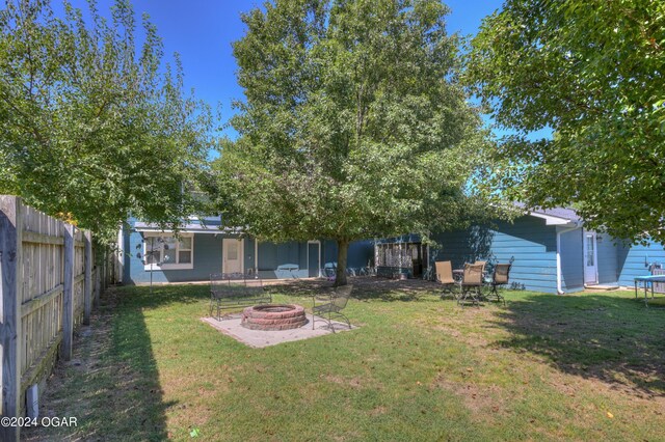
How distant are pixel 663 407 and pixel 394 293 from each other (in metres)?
9.30

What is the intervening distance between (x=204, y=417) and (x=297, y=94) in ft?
37.8

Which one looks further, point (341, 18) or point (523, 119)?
point (341, 18)

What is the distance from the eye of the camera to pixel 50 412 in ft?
11.8

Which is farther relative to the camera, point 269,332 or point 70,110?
point 70,110

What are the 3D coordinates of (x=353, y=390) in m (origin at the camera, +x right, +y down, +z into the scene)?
(0.25, 2.02, 4.21)

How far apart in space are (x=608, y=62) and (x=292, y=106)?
424 inches

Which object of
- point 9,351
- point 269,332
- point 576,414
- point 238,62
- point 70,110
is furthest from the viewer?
point 238,62

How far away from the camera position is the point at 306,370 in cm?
484

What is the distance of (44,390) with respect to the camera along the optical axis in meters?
3.99

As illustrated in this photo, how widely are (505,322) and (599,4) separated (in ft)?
21.6

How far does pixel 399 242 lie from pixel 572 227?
8177 mm

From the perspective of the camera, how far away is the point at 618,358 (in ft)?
18.1

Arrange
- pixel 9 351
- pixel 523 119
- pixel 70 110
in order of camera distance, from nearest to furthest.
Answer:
pixel 9 351 < pixel 523 119 < pixel 70 110

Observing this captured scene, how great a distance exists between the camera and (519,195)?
5.30 meters

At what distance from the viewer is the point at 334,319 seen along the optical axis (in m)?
8.17

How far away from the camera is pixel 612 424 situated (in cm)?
347

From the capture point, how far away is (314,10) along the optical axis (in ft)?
47.7

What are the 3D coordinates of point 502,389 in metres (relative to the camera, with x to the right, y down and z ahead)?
(2.06, 2.04, 4.29)

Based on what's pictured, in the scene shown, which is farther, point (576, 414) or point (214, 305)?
point (214, 305)

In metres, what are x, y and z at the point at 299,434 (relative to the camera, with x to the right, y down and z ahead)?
(-0.30, 1.95, 3.23)

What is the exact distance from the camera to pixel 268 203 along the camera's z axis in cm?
1051

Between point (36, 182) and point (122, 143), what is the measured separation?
2.14 m
